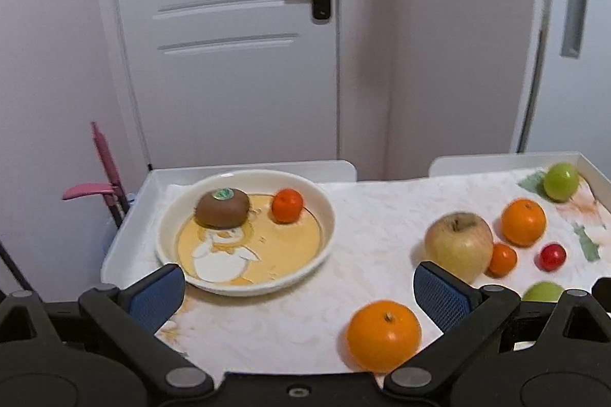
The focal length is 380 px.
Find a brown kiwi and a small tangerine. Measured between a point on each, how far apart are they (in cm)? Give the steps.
Brown kiwi: pixel (221, 209), depth ≈ 41.2 cm
Small tangerine: pixel (287, 207), depth ≈ 42.1 cm
Difference in the image plane ≈ 7.1 cm
Depth difference = 42.1 - 41.2 = 0.9 cm
Total distance = √(difference in the image plane² + depth difference²) = √(7.1² + 0.9²) = 7.2 cm
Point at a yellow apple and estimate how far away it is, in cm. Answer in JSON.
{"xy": [458, 246], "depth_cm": 32.3}
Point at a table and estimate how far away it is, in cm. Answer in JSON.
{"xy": [386, 193], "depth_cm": 48.0}
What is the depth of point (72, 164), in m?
0.981
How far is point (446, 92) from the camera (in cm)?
82.1
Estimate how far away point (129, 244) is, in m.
0.382
